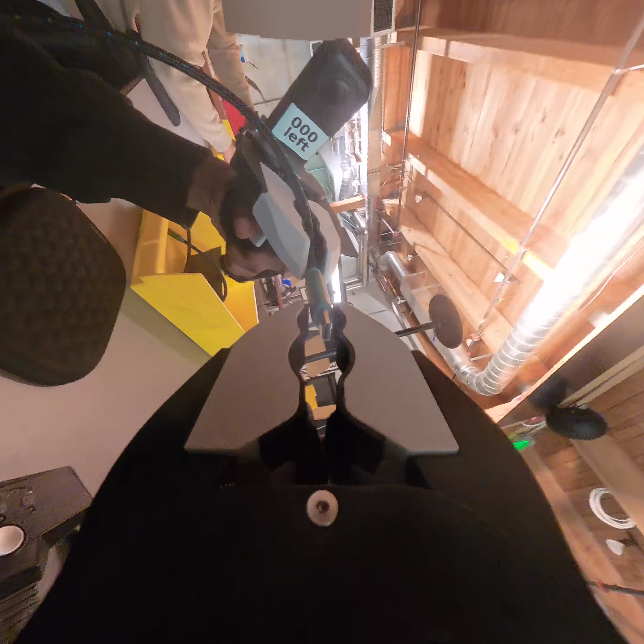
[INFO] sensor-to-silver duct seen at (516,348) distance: 7.9 feet
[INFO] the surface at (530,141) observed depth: 8.6 feet
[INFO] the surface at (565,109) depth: 7.4 feet
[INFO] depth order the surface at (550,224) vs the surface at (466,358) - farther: The surface at (466,358)
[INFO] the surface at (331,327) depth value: 0.4 feet
